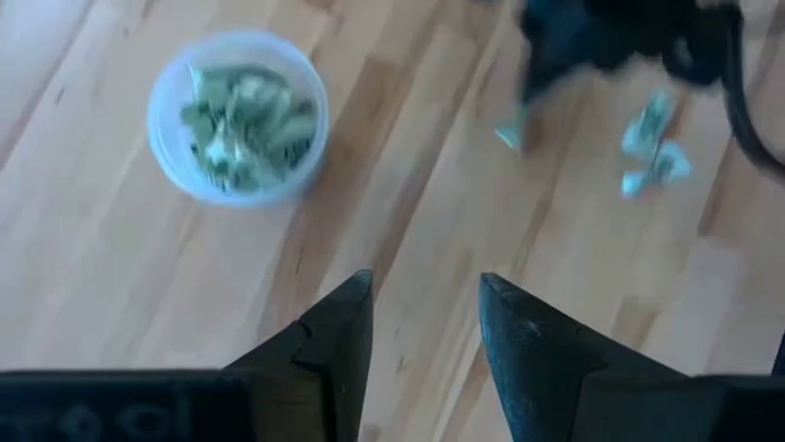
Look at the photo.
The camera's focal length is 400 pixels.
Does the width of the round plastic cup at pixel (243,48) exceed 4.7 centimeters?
Yes
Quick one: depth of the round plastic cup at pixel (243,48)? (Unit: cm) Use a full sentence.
From where the picture was taken, the round plastic cup at pixel (243,48) is about 24.1 centimeters away.
